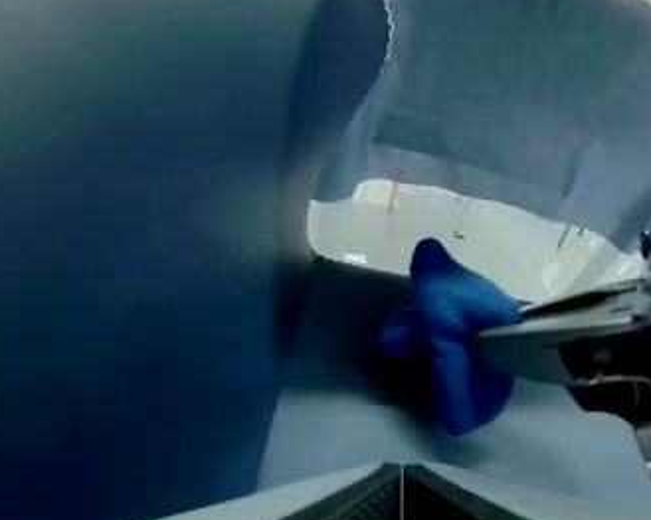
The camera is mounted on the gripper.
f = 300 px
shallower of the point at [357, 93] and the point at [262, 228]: The point at [262, 228]
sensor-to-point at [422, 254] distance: 21.2 cm
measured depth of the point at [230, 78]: 12.2 cm
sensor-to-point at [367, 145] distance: 35.9 cm
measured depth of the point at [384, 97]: 31.6 cm
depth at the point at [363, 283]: 31.2 cm
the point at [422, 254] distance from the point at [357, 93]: 15.0 cm
